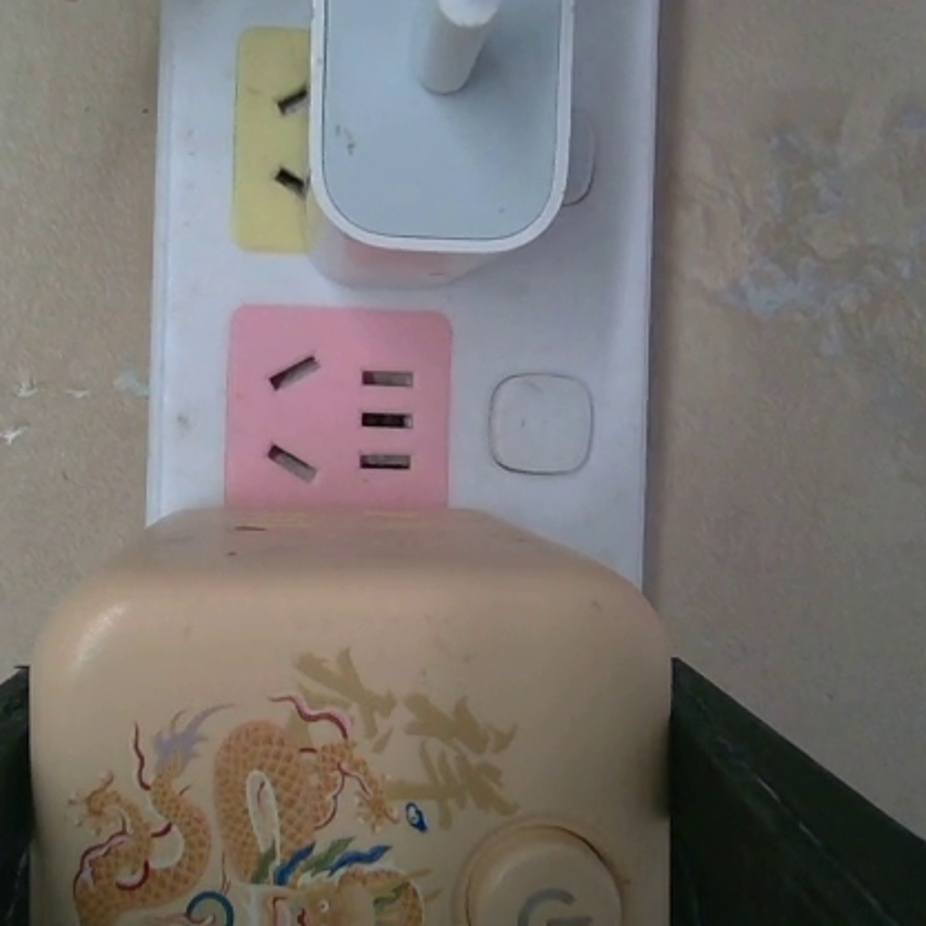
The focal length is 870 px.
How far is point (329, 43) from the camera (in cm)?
11.3
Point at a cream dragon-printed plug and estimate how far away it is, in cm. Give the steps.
Position in the image: (327, 729)
Edges: (32, 730), (667, 730)
Apparent size = 667 − 32 = 635 px
Real size ≈ 5.5 cm
Depth = focal length × real size / apparent size = 870 × 5.5 / 635 = 7.5 cm
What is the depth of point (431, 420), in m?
0.150
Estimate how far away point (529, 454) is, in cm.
15.9
